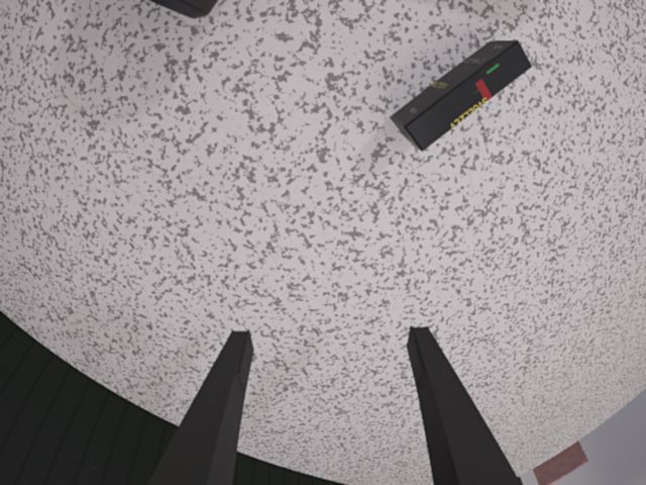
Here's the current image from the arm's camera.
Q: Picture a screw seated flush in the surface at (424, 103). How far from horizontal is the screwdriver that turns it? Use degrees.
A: 1
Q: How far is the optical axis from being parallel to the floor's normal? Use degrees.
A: 30
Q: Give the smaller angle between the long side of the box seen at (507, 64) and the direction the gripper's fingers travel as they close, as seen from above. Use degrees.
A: 39
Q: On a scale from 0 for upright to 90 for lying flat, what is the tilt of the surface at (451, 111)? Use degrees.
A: 90
